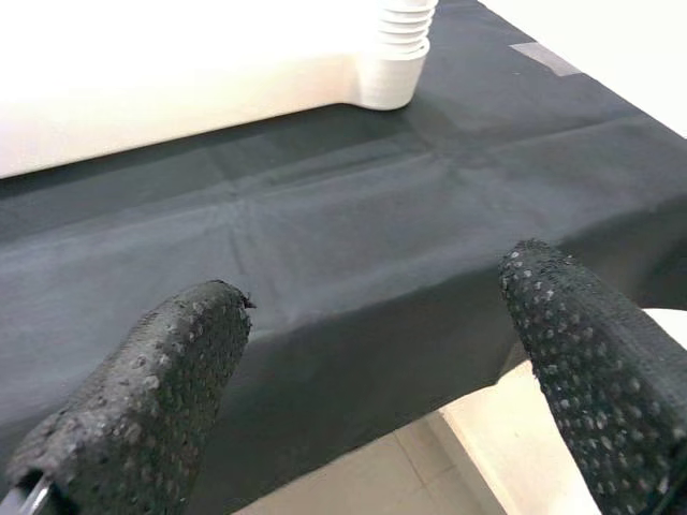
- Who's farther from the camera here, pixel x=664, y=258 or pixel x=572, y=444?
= pixel x=664, y=258
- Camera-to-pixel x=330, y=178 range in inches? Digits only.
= 9.9
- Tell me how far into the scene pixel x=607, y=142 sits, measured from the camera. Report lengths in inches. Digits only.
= 12.3
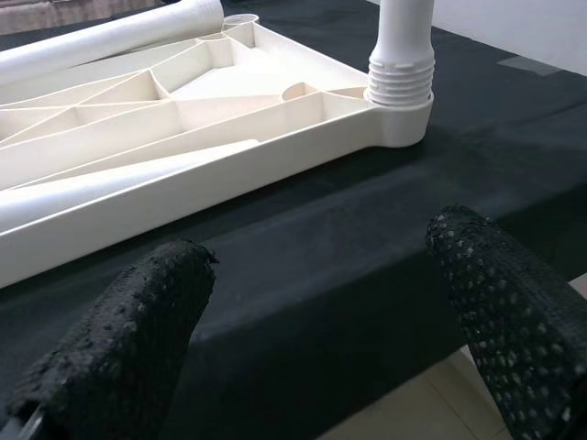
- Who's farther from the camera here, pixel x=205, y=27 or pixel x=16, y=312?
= pixel x=205, y=27
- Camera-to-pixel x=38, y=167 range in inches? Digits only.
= 10.2
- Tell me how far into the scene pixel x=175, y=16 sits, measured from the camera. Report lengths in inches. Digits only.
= 16.6
